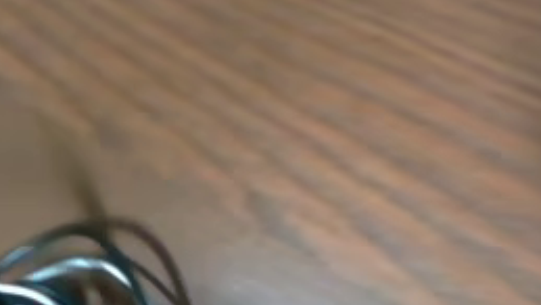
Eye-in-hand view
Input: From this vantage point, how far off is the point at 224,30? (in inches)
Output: approx. 11.3 in
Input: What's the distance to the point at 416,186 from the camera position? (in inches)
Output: approx. 9.7 in
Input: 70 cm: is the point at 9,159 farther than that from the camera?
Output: no
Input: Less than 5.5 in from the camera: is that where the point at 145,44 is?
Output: no
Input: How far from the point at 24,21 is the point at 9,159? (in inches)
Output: approx. 2.7 in
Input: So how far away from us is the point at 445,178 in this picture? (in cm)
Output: approx. 24.3 cm
